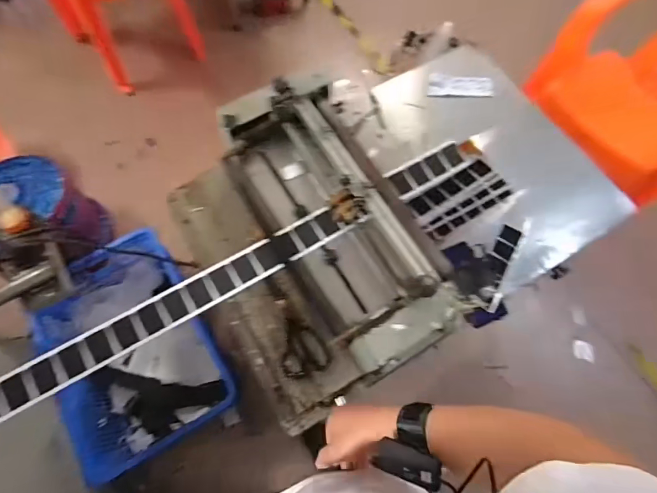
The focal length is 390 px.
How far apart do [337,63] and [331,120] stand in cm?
136.3

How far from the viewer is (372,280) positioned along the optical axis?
0.652 m

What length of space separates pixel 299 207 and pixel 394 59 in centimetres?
101.7

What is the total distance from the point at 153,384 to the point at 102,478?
0.284 metres

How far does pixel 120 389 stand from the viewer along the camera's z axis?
1.216 meters

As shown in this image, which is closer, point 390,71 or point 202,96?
point 390,71

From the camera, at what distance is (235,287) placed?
617 millimetres

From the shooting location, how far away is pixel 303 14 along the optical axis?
5.878ft

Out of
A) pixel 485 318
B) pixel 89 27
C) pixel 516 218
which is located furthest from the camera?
pixel 89 27

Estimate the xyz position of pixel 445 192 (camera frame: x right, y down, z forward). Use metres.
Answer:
(0.240, -0.111, 0.823)

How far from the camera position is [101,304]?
1.282 meters

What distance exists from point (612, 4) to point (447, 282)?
1.343 m

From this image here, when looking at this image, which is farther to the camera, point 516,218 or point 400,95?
point 400,95

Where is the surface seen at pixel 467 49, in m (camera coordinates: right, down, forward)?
(0.342, -0.489, 0.992)

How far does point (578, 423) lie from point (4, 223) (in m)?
1.841

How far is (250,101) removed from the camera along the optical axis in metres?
0.654

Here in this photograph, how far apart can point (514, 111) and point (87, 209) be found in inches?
50.70

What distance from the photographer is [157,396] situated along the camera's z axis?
1.231m

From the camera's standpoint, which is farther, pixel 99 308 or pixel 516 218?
pixel 99 308

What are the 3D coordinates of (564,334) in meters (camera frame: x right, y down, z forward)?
(0.832, 0.312, 1.433)

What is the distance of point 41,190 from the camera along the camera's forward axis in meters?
1.174

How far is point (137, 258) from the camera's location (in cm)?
120.9

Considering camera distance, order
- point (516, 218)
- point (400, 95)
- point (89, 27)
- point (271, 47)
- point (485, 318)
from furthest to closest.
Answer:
point (271, 47) > point (89, 27) > point (400, 95) > point (516, 218) > point (485, 318)
